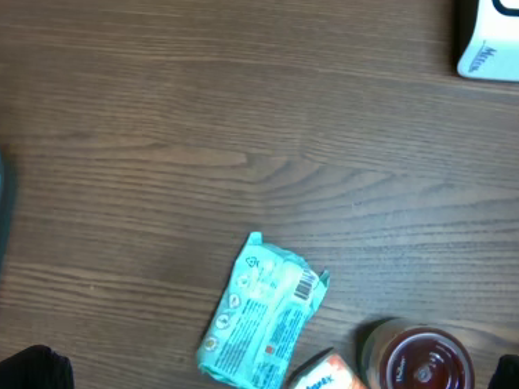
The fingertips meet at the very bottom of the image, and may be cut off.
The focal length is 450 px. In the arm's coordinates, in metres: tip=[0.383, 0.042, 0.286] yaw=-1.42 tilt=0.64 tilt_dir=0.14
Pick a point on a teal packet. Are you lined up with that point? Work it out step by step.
Teal packet: at (276, 290)
Spot straight below the gripper: (271, 319)
Offset right in the picture ≈ 0.004 m
Offset up in the picture ≈ 0.024 m
Picture right, in the arm's axes = (cos(yaw), sin(yaw)) = (cos(-1.42), sin(-1.42)) = (0.150, -0.989)
Picture up, in the arm's axes = (-sin(yaw), cos(yaw)) = (0.989, 0.150)
Move = offset right · picture right + offset up · picture up = 0.004 · (0.150, -0.989) + 0.024 · (0.989, 0.150) = (0.024, 0.000) m
Goal = tip + move = (0.383, 0.042) + (0.024, 0.000) = (0.407, 0.042) m
Length of the move = √(0.024² + 0.000²) = 0.024 m
Lined up (within 0.02 m)? 0.024 ≥ 0.02, so no
